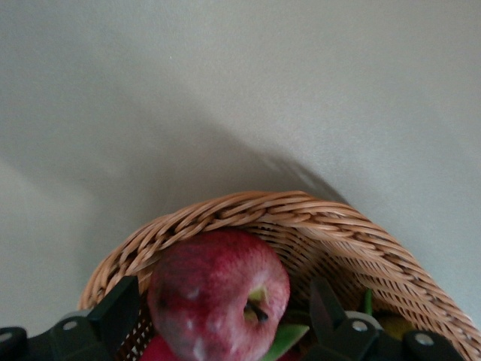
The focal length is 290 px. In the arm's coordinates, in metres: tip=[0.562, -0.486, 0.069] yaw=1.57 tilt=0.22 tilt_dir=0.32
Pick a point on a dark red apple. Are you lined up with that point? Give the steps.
Dark red apple: at (218, 297)
Where the gripper would land: (224, 293)
Error right in the image ≈ -0.003 m
Error up in the image ≈ 0.015 m
Image right, in the arm's axes = (cos(yaw), sin(yaw)) = (cos(1.57), sin(1.57)) = (0.001, 1.000)
Image up, in the arm's axes = (-sin(yaw), cos(yaw)) = (-1.000, 0.001)
Move = error right · image right + error up · image up = -0.003 · (0.001, 1.000) + 0.015 · (-1.000, 0.001) = (-0.015, -0.003) m
Target = tip + move = (0.562, -0.486) + (-0.015, -0.003) = (0.547, -0.489) m
Length of the move = √((-0.015)² + (-0.003)²) = 0.015 m
Lined up (within 0.02 m)? 0.015 < 0.02, so yes
